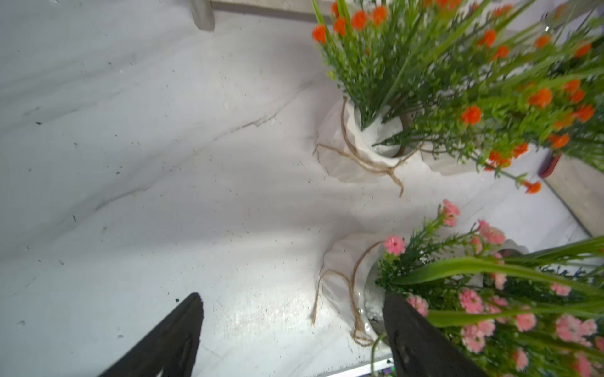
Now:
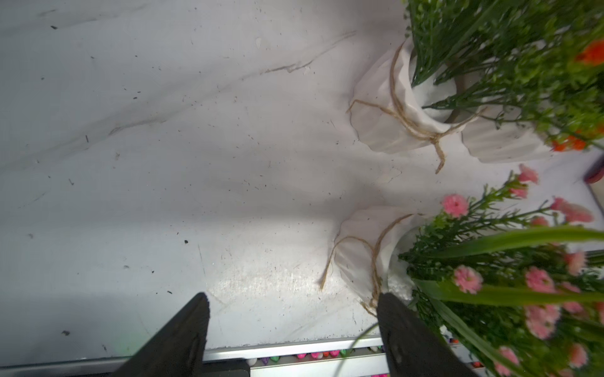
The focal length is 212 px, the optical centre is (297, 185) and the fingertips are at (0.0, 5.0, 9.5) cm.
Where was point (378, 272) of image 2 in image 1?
[356, 303]
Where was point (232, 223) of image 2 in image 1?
[219, 274]
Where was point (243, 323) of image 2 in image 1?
[242, 373]
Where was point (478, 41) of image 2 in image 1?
[406, 90]
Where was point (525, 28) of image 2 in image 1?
[436, 80]
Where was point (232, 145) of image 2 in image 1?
[212, 201]
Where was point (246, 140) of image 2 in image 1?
[225, 193]
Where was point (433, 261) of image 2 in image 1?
[398, 287]
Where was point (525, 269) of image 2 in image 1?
[459, 291]
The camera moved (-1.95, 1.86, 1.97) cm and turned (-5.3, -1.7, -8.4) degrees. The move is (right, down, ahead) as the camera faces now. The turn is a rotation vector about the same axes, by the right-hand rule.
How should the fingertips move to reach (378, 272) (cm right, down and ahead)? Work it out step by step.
In image 1: (356, 303)
Lens distortion: small
With the camera's turn undone = (356, 303) rotated by (5.3, 1.7, 8.4) degrees = (344, 287)
Parallax in x = 344 - 378 = -34 px
Pixels from centre = 344 - 297 = 47 px
Depth = (focal length * move right - pixels from centre * move ahead) / parallax = (212 * (-1.95) - 47 * 1.97) / (-34) = (-413.4 - 92.59) / (-34) = -505.99 / (-34) = 14.9 cm
Right of the camera ~ 5.7 cm
Down from the camera ~ 5.7 cm
From the fingertips = (right, down, depth) - fingertips = (5.7, 5.7, 14.9) - (0.0, 5.0, 9.5) = (5.7, 0.7, 5.4) cm
Is that point where the fingertips would close? no
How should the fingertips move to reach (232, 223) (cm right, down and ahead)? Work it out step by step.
In image 1: (219, 274)
Lens distortion: small, but non-square pixels can throw off triangulation
Depth by eye ~ 20.9 cm
Right of the camera ~ -6.4 cm
Down from the camera ~ 3.5 cm
From the fingertips = (right, down, depth) - fingertips = (-6.4, 3.5, 20.9) - (0.0, 5.0, 9.5) = (-6.4, -1.5, 11.4) cm
Is that point where the fingertips would close? no
